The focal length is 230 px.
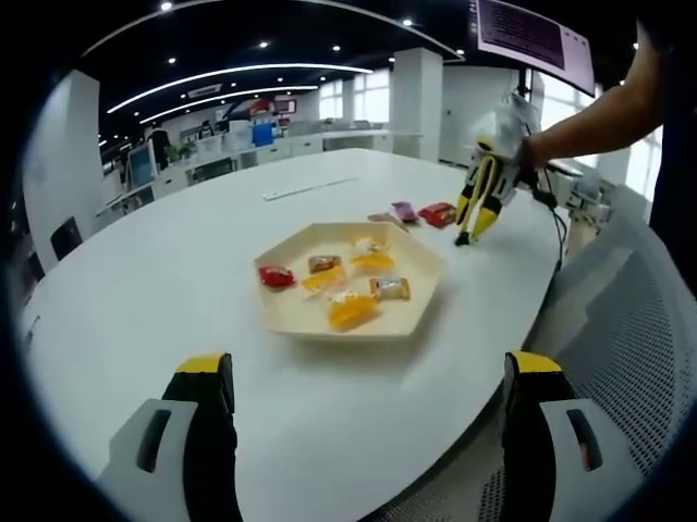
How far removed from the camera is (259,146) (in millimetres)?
2121

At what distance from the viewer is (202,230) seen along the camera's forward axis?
41.5cm

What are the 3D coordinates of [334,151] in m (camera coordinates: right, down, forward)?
(-0.144, -0.610, 1.180)

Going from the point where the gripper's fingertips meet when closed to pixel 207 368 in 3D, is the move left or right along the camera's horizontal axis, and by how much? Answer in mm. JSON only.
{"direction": "left", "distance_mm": 66}

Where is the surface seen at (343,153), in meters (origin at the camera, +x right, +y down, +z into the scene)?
(-0.089, -0.559, 1.110)

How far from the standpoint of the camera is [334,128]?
389.0 centimetres

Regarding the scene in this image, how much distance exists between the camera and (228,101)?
453.9 cm

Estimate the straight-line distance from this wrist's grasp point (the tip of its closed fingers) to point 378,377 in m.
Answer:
0.071

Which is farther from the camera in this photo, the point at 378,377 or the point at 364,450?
the point at 378,377

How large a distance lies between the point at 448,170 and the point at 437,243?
2.092ft

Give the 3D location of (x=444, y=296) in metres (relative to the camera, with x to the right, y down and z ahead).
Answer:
(0.098, 0.042, 0.254)

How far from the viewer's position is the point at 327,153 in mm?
1111

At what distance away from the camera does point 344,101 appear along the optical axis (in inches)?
202.17

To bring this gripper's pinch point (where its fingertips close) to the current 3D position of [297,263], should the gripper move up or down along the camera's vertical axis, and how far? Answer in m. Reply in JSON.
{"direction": "up", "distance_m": 0.046}

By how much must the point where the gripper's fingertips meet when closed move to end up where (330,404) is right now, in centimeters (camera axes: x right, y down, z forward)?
(-2.1, 6.2, 3.0)

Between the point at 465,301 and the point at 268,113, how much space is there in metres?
5.820

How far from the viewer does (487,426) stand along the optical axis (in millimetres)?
126

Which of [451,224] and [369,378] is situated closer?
[369,378]

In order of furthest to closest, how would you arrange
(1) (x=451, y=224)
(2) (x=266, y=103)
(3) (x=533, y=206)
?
(2) (x=266, y=103), (3) (x=533, y=206), (1) (x=451, y=224)

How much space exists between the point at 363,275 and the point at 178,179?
2326 mm

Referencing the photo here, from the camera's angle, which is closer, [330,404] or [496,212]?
[330,404]

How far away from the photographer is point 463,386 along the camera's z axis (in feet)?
0.527

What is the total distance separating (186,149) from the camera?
3766 millimetres

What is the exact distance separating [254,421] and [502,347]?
0.237 meters

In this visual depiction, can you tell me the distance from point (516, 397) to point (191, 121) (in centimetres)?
744.9

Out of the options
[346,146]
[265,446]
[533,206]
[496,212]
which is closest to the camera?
[265,446]

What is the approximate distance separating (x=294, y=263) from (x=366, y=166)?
2.120 ft
